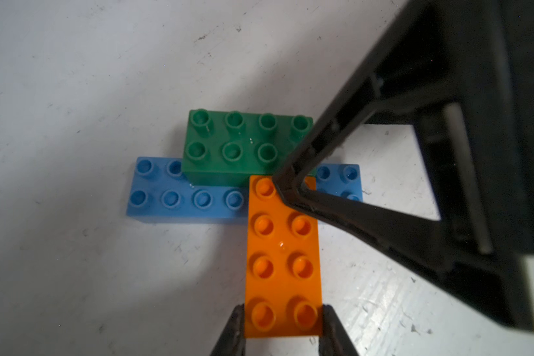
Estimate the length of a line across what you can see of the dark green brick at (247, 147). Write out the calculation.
True size ≈ 3.4 cm
Edges: (245, 186), (249, 113)
Size in the image = √((249 - 245)² + (186 - 113)²) = 73 px
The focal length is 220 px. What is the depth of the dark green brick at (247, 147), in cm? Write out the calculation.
Distance = focal length · true size / size in the image = 220 · 3.4 / 73 = 10.2 cm
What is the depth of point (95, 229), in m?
0.127
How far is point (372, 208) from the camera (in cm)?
7.2
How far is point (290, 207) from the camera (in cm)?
9.5
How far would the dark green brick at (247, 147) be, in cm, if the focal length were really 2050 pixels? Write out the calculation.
Distance = focal length · true size / size in the image = 2050 · 3.4 / 73 = 95.5 cm
